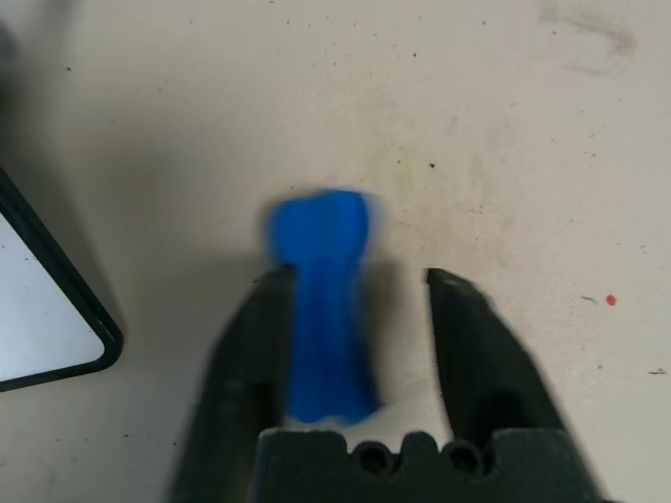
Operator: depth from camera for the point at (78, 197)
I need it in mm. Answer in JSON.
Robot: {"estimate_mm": 146}
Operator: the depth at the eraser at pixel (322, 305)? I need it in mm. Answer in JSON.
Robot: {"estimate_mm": 138}
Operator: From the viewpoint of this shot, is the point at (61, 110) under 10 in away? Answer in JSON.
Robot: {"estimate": true}
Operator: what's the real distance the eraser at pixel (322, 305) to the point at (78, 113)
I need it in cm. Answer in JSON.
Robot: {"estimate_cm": 11.2}
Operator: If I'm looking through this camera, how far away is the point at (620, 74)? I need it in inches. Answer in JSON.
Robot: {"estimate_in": 5.3}
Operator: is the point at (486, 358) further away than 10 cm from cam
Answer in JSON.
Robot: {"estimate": false}
